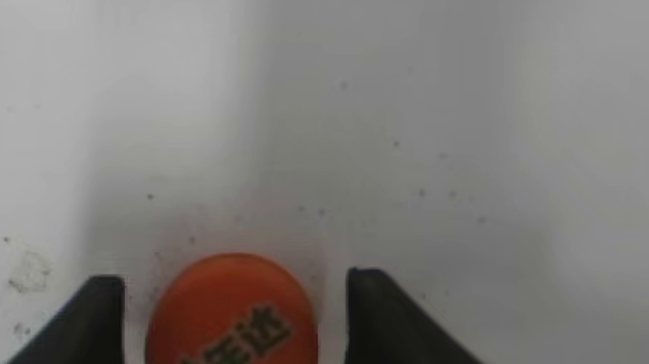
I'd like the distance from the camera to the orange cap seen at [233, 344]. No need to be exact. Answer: Roughly 4 inches
